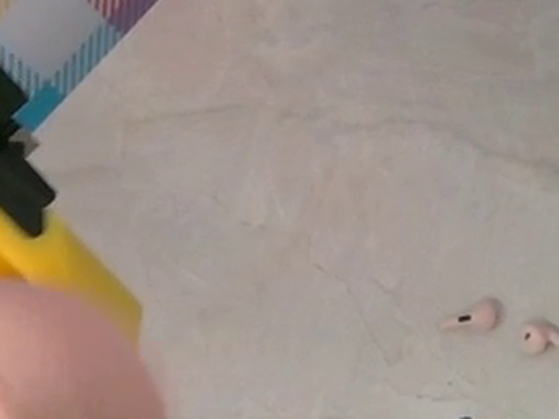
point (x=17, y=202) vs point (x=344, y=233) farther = Point (x=344, y=233)
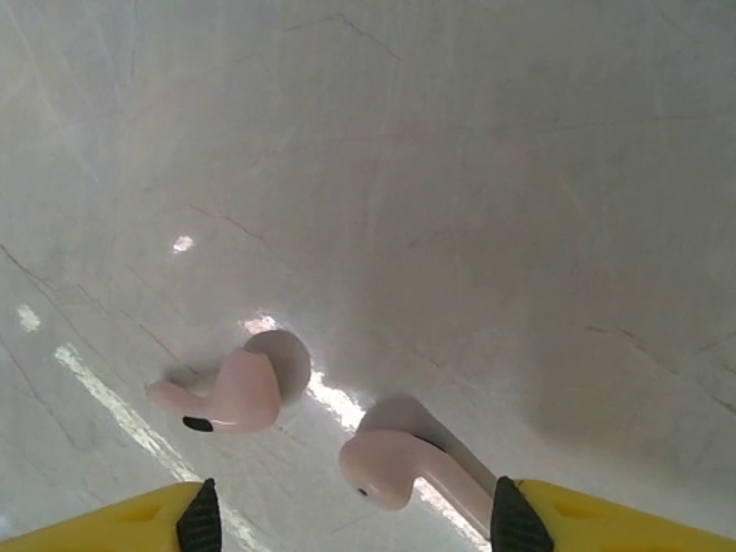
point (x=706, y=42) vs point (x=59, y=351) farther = Point (x=59, y=351)
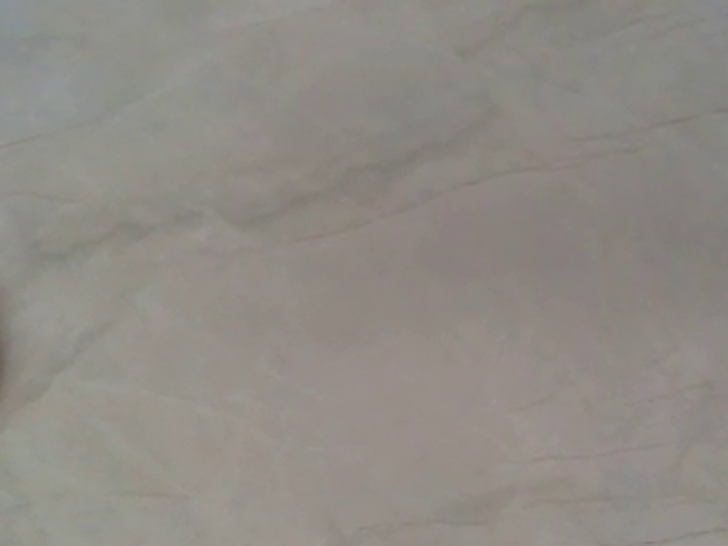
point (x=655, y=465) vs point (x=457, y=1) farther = Point (x=457, y=1)
